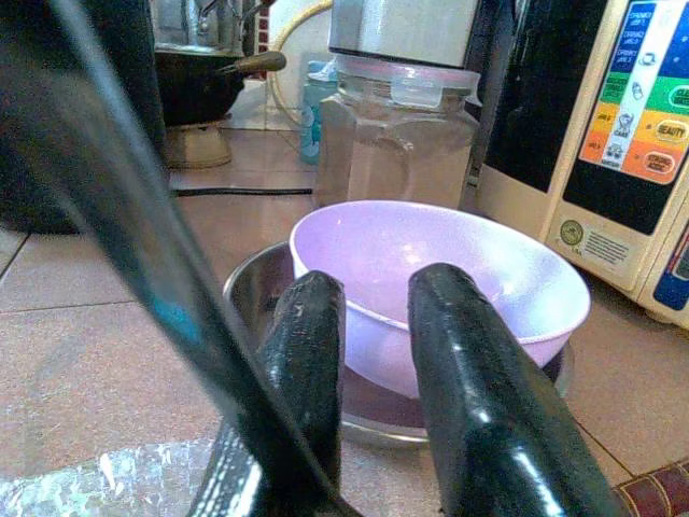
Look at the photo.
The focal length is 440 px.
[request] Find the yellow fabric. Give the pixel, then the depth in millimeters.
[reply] not in frame
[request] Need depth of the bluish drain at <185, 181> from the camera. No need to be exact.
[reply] bluish drain not visible
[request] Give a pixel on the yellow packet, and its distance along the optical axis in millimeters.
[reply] yellow packet not visible
[request] Can you see a steel plate? Return a boolean.
[reply] true
